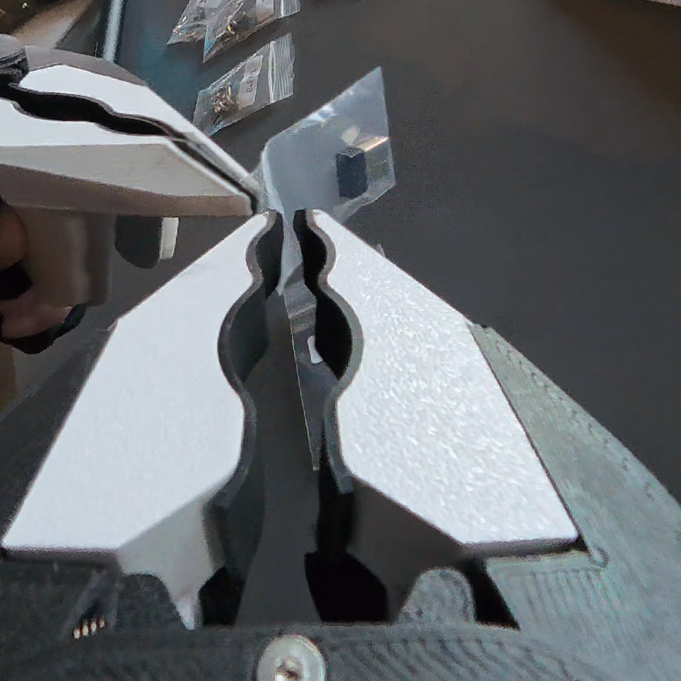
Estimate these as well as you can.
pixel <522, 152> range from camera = 17.9 cm
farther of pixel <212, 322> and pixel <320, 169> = pixel <320, 169>
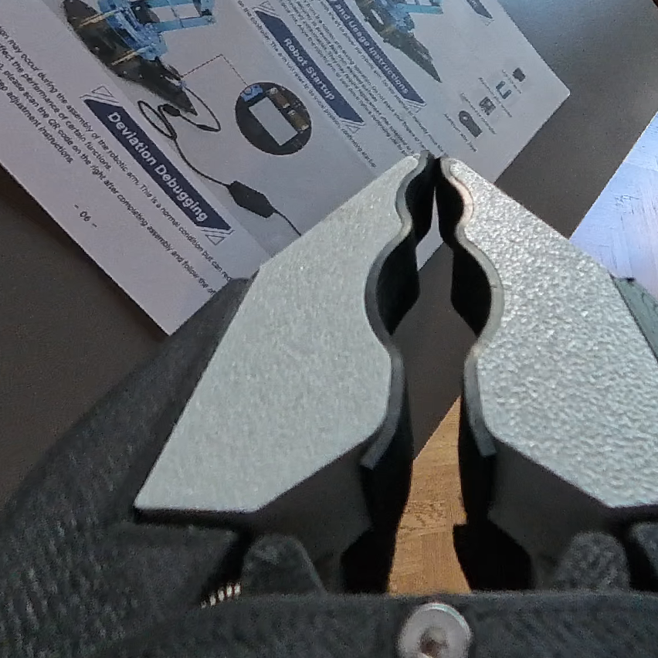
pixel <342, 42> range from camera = 29.7 cm
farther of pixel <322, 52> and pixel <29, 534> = pixel <322, 52>
